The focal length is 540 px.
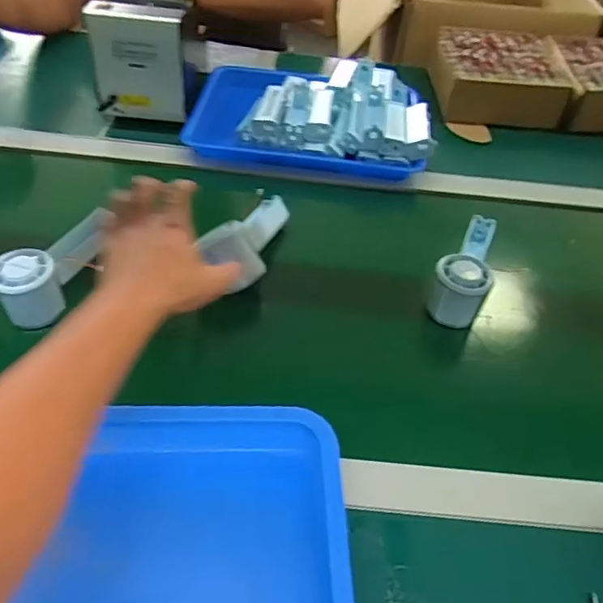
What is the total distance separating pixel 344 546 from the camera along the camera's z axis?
37.9 centimetres

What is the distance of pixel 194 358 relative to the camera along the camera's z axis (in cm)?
67.5

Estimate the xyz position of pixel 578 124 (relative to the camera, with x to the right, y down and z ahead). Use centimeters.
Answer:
(45.4, -29.0, 89.0)

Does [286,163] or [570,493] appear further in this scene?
[286,163]

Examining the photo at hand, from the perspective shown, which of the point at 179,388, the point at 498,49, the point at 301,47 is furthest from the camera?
the point at 301,47

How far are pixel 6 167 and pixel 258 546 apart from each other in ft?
2.69

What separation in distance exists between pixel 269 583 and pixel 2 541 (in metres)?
0.23

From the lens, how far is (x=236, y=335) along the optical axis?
67.5 cm

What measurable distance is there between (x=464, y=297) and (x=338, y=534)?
0.927 ft

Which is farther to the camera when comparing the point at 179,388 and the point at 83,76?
the point at 83,76

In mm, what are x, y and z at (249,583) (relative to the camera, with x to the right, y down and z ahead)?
(-42, 227, 437)

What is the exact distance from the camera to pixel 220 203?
871 mm

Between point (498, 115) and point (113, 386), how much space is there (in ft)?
2.49

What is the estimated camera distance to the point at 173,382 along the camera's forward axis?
26.43 inches

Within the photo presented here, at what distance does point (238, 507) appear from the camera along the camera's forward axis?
0.45 m

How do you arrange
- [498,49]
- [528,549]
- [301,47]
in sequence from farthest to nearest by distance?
[301,47] → [498,49] → [528,549]

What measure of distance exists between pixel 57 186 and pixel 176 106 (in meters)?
0.35

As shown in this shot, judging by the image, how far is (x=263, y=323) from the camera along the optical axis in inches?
26.35

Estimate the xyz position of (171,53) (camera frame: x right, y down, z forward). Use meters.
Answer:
(-0.173, -0.330, 0.721)

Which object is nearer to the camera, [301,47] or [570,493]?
[570,493]

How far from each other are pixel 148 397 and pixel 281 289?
211 mm

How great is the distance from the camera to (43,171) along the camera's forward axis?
38.24 inches

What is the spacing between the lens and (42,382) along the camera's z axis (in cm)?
31.8
